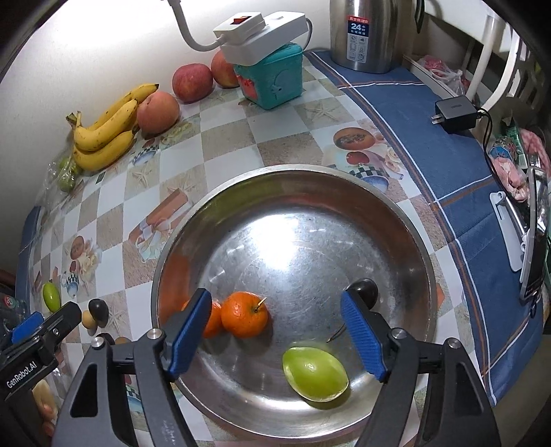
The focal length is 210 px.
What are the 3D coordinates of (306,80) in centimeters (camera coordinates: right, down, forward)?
(5.2, -25.3, 27.1)

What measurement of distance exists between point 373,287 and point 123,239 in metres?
0.279

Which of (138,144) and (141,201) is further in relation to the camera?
(138,144)

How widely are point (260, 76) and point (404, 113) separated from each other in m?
0.208

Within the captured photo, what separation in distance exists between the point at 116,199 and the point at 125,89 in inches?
9.61

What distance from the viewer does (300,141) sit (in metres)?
0.223

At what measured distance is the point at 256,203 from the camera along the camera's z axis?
7.55 inches

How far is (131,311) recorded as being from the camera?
18.6 centimetres

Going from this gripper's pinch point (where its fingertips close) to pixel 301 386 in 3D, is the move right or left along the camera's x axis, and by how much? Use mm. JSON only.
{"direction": "right", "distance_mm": 18}

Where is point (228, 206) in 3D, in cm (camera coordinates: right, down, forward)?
(-4.1, -2.7, 18.6)

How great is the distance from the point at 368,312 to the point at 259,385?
0.411 ft

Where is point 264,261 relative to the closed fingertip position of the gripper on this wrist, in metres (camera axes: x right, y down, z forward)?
(-0.010, -0.014, 0.055)

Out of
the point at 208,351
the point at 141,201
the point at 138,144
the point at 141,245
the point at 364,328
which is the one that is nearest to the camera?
the point at 364,328

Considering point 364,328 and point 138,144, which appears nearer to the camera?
point 364,328

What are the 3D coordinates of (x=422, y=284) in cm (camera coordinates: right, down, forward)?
(11.5, 3.8, 13.2)

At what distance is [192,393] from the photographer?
0.405 feet

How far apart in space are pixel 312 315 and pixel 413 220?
0.134 meters

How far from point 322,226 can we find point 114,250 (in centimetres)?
25.1

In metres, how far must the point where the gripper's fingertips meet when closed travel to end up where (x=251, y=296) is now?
0.030

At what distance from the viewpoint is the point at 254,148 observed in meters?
0.227

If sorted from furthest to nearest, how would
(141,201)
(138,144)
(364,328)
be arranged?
1. (138,144)
2. (141,201)
3. (364,328)

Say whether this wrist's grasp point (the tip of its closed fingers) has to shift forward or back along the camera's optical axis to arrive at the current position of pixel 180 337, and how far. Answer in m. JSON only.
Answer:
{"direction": "back", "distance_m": 0.059}

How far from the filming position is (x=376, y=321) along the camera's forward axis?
78 millimetres

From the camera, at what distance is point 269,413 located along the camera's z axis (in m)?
0.129

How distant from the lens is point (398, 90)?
24.6 cm

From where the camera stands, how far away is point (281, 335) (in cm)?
16.2

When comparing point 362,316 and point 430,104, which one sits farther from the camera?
point 430,104
